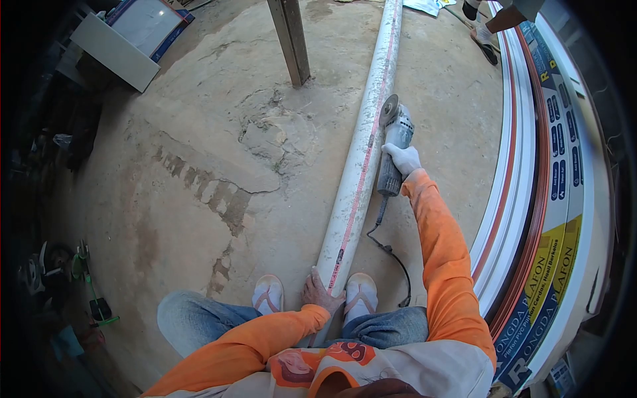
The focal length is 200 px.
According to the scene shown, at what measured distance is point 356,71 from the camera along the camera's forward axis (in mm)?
636

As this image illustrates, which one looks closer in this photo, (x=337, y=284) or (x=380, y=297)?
(x=337, y=284)

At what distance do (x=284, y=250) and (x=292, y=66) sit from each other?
572mm

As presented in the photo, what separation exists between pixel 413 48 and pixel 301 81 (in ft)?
1.790

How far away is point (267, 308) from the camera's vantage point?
537 millimetres

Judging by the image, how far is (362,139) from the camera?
20.15 inches

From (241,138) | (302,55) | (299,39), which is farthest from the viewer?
(241,138)

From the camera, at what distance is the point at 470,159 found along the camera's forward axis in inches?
22.60

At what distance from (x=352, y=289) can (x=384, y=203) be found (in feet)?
0.889

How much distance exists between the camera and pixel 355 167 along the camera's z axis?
1.661 ft

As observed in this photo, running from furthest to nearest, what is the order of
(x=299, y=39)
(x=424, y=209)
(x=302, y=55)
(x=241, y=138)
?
(x=241, y=138)
(x=302, y=55)
(x=299, y=39)
(x=424, y=209)

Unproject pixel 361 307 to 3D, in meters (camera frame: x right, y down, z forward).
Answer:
(0.115, 0.295, 0.522)

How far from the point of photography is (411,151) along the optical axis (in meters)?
0.422

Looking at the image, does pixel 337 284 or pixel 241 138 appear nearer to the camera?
pixel 337 284

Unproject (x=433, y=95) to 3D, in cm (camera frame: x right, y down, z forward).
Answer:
(42.5, -41.1, 60.5)

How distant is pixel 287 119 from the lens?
61.6 cm

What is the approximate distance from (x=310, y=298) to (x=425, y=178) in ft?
1.269

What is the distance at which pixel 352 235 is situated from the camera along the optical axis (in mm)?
500

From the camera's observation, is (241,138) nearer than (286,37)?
No

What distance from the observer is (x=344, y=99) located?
628mm

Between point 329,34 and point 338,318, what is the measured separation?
1.101 meters

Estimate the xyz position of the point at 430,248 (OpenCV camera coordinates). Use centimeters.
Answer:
(20.7, 8.4, 34.2)

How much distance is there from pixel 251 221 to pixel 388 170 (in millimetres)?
440
